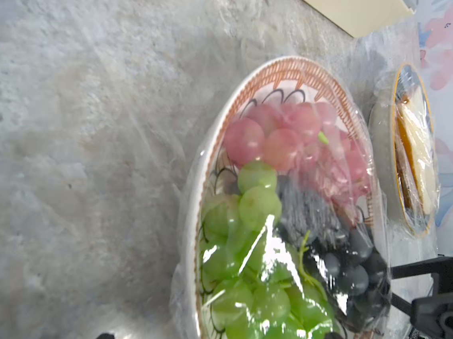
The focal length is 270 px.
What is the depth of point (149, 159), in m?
0.13
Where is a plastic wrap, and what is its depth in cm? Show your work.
Location: (400, 116)
Opposite edges: (393, 72), (417, 235)
Apparent size = sqrt((417 - 393)^2 + (235 - 72)^2) = 165 px
Physical size: about 17.6 cm
Distance = focal length * physical size / apparent size = 270 * 17.6 / 165 = 28.8 cm
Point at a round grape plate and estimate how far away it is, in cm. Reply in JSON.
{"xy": [291, 80], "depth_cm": 15.3}
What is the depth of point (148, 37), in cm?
13.0
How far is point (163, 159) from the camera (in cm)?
13.2
